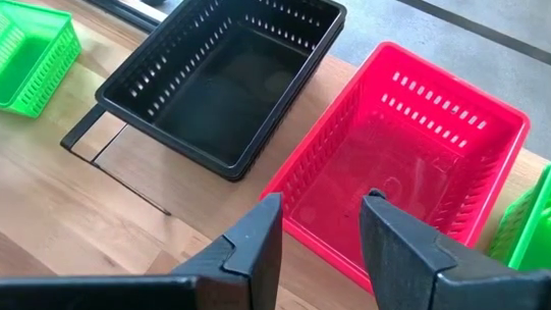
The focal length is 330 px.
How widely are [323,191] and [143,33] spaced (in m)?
0.420

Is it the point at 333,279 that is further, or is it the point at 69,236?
the point at 69,236

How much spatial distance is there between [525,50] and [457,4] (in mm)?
398

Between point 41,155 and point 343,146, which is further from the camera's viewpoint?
point 41,155

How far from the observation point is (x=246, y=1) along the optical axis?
0.293 meters

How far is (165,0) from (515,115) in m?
1.728

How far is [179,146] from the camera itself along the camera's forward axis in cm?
21.4

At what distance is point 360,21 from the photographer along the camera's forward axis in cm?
159.6

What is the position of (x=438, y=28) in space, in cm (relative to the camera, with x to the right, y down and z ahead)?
(80.6, -62.6, 157.9)

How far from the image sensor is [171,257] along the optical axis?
0.394 m

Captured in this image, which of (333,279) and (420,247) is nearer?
(420,247)

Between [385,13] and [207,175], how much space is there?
1647 mm

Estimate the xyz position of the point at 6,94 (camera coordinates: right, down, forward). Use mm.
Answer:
(-379, -86, 481)

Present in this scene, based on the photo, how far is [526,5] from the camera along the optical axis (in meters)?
1.634

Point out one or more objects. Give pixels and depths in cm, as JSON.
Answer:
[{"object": "black basket", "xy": [223, 72], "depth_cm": 29.9}, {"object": "red basket", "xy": [406, 173], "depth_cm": 27.2}]

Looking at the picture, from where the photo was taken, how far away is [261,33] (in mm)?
310

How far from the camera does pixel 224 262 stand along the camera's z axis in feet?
0.205

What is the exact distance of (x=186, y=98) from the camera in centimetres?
29.0
